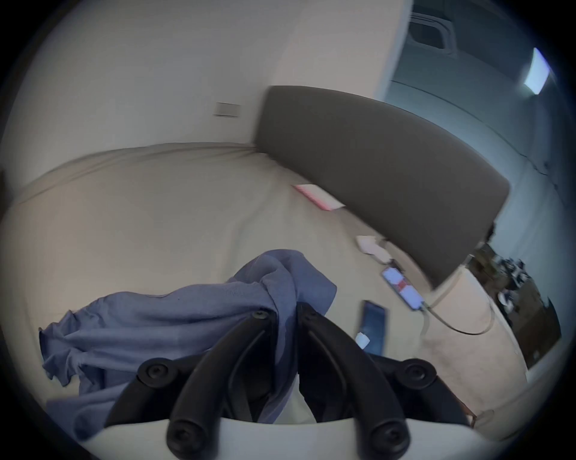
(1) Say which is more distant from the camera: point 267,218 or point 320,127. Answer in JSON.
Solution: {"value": "point 320,127"}
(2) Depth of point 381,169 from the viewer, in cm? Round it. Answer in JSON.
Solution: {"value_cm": 57}
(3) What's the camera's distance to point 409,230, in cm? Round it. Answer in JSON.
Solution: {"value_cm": 54}
